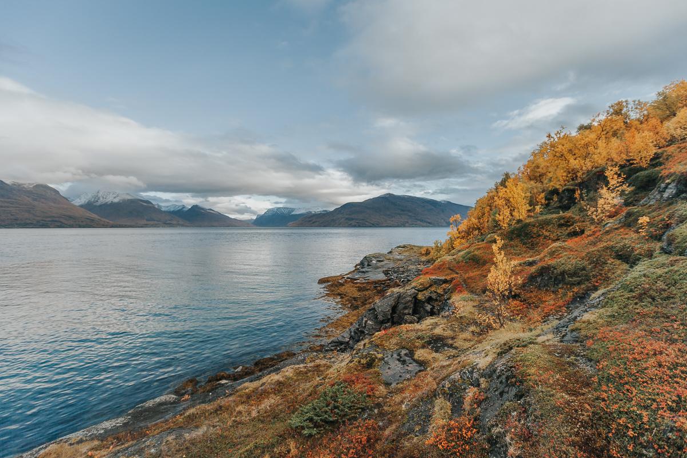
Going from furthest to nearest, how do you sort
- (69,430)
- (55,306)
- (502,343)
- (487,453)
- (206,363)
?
(55,306) → (206,363) → (69,430) → (502,343) → (487,453)

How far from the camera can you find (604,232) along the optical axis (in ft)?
96.0

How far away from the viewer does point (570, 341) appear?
45.0 feet

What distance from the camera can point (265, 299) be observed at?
201 ft

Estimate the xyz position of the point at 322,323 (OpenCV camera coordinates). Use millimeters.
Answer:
(-3693, 16655, 47885)

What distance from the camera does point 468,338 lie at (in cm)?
2432

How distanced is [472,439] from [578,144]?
64453 millimetres

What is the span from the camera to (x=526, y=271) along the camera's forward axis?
32.1 metres

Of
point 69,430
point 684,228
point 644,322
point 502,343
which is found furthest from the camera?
point 69,430

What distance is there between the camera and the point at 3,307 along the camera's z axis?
173 feet

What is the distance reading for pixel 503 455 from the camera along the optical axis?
939 cm

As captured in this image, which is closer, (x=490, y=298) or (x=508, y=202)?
(x=490, y=298)

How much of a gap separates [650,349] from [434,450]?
9.08 metres

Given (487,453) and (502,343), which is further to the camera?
(502,343)

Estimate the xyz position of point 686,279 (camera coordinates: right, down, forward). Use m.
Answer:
(16.76, 2.47, 13.32)

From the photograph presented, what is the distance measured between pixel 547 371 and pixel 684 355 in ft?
13.7

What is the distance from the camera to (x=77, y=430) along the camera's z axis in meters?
23.4

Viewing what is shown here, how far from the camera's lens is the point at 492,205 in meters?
79.8

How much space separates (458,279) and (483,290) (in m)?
5.99

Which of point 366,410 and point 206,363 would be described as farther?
point 206,363

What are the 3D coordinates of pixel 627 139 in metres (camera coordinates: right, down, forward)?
(48.06, -15.06, 46.19)

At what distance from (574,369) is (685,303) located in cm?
616

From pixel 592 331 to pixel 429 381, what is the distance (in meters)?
8.88
